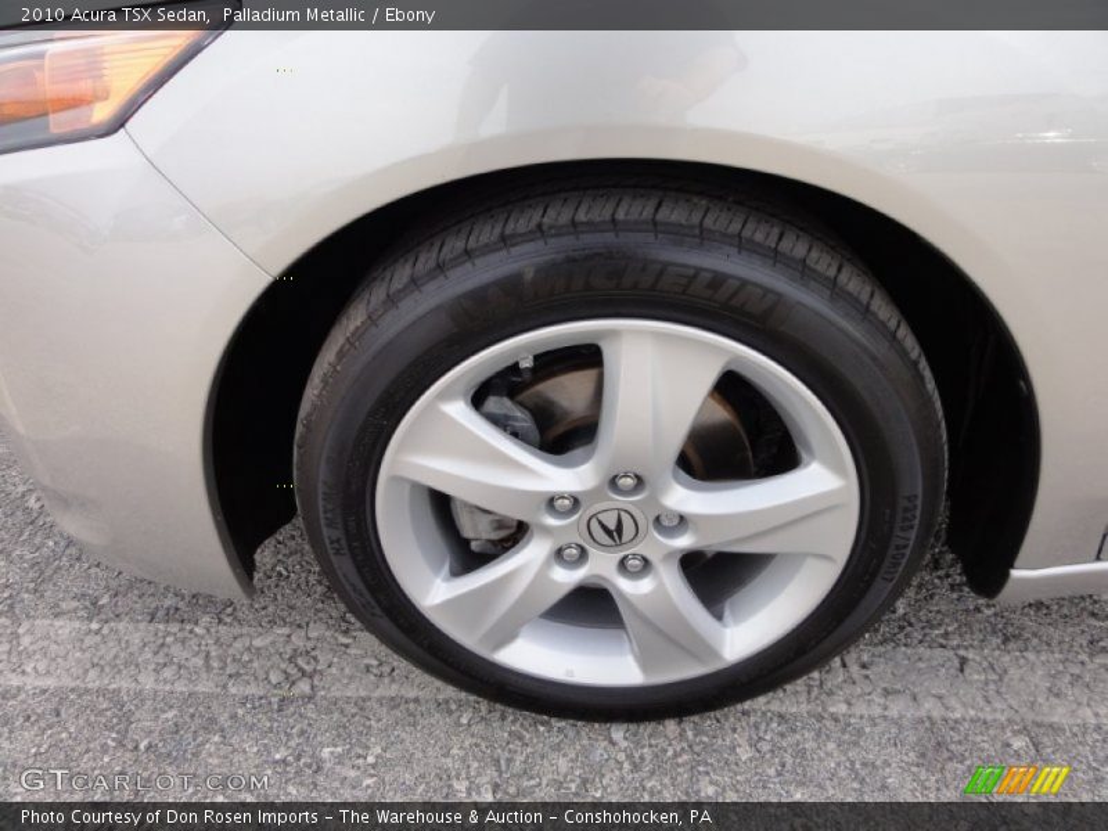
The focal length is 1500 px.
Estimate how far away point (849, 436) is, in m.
1.449
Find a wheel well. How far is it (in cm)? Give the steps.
Location: (887, 251)
Opposite edges: (229, 348), (1025, 376)
Size in pixels = √((1025 − 229)² + (376 − 348)²) = 796 px
Actual size ≈ 83.4 cm
Distance = focal length × actual size ÷ size in pixels = 1500 × 83.4 ÷ 796 = 157.2 cm
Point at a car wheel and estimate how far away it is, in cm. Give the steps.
Location: (618, 452)
Opposite edges: (297, 452), (945, 446)
Size in pixels = √((945 − 297)² + (452 − 446)²) = 648 px
Actual size ≈ 64.5 cm
Distance = focal length × actual size ÷ size in pixels = 1500 × 64.5 ÷ 648 = 149.3 cm
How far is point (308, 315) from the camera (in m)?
1.585
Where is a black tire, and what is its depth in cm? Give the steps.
Location: (623, 279)
Opposite edges: (308, 389), (934, 395)
Size in pixels = √((934 − 308)² + (395 − 389)²) = 626 px
Actual size ≈ 59.1 cm
Distance = focal length × actual size ÷ size in pixels = 1500 × 59.1 ÷ 626 = 141.6 cm
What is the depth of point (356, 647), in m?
1.790
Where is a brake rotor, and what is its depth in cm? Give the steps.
Location: (582, 416)
Opposite edges: (515, 394), (751, 452)
Size in pixels = √((751 − 515)² + (452 − 394)²) = 243 px
Actual size ≈ 25.1 cm
Distance = focal length × actual size ÷ size in pixels = 1500 × 25.1 ÷ 243 = 154.9 cm
